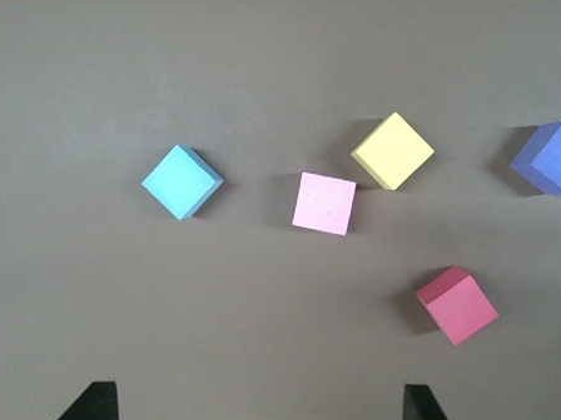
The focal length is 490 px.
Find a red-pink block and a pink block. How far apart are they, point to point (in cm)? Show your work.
Red-pink block: at (452, 298), depth: about 54.5 cm
Pink block: at (324, 204), depth: about 53.5 cm
Gap in the image plane: about 17.9 cm
Depth gap = 54.5 - 53.5 = 1.0 cm
Total distance = sqrt(gap in the image plane^2 + depth gap^2) = sqrt(17.9^2 + 1.0^2) = 17.9 cm
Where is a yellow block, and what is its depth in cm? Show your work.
Position in the image: (393, 151)
Edges: (371, 173), (413, 131)
Size in the image = sqrt((413 - 371)^2 + (173 - 131)^2) = 59 px
Real size: about 6.4 cm
Depth = focal length * real size / size in the image = 490 * 6.4 / 59 = 53.2 cm
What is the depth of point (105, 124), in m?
0.592
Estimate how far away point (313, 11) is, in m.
0.570
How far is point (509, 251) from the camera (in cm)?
59.7
